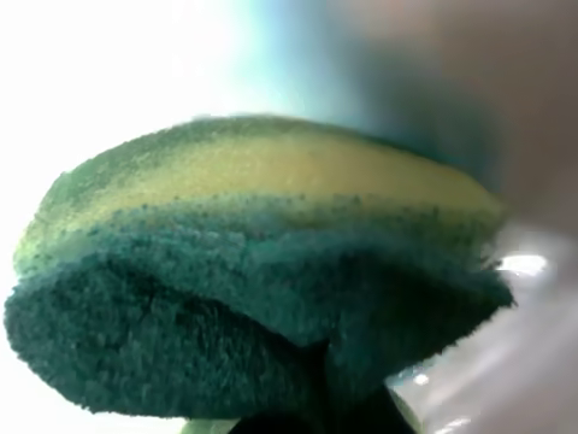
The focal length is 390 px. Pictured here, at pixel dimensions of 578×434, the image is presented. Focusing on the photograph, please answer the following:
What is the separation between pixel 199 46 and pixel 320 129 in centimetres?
2.6

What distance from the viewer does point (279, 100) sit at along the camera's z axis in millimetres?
73

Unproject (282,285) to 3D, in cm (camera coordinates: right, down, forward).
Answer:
(-0.1, 1.4, 8.1)

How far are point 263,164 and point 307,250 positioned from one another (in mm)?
19

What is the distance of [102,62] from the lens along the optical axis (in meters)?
0.068

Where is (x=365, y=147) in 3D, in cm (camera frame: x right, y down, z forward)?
(1.5, -1.4, 7.6)

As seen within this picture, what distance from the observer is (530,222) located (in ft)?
0.280

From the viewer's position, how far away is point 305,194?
0.074 m

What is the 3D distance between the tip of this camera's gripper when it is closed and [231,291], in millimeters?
30

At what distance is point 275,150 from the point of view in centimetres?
7.4

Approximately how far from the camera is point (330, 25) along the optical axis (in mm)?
65

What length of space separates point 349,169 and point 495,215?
0.119 feet

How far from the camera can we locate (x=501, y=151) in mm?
77

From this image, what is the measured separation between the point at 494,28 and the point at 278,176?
0.046 m

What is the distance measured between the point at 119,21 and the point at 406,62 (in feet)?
0.157

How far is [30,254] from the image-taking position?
0.083m

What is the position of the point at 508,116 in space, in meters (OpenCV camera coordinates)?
(0.043, -0.020, 0.073)

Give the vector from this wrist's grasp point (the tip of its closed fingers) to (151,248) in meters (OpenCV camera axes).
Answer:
(-0.035, -0.028, -0.016)

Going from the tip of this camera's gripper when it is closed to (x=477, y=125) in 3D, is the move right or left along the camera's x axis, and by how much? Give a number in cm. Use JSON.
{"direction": "right", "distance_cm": 2.9}

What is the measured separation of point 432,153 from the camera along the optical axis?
7.8 centimetres

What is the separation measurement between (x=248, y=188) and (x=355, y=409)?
0.137 ft
